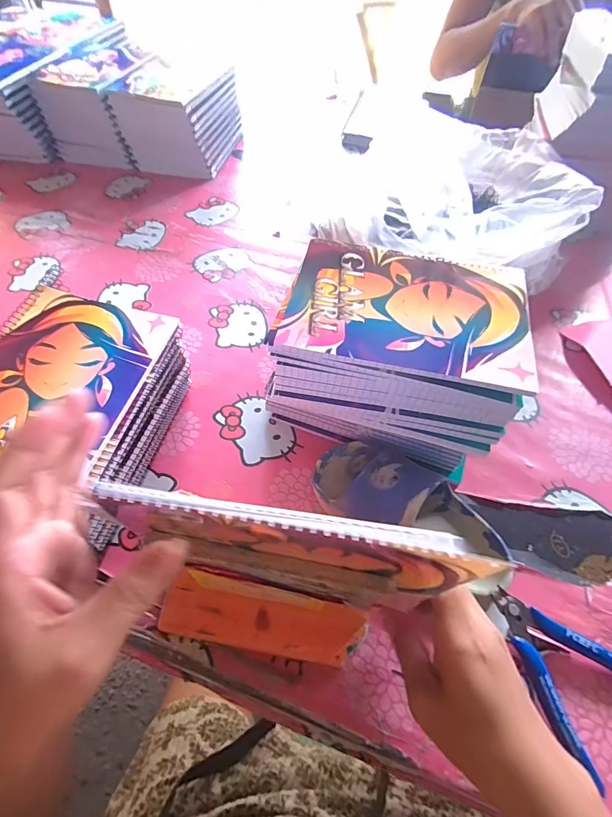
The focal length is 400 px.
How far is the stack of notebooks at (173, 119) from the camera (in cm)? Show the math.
Edge pixels: (110, 112), (240, 112)
True size: about 23.5 cm
Size in pixels = 240 - 110 = 130 px
Depth = focal length * true size / size in pixels = 400 * 23.5 / 130 = 72.3 cm
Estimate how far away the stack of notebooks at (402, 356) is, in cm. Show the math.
Edge pixels: (267, 349), (534, 349)
True size: about 26.2 cm
Size in pixels = 534 - 267 = 267 px
Depth = focal length * true size / size in pixels = 400 * 26.2 / 267 = 39.3 cm
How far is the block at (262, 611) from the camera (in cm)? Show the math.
Edge pixels: (164, 596), (360, 641)
True size: about 16.0 cm
Size in pixels = sqrt((360 - 164)^2 + (641 - 596)^2) = 201 px
Depth = focal length * true size / size in pixels = 400 * 16.0 / 201 = 31.8 cm
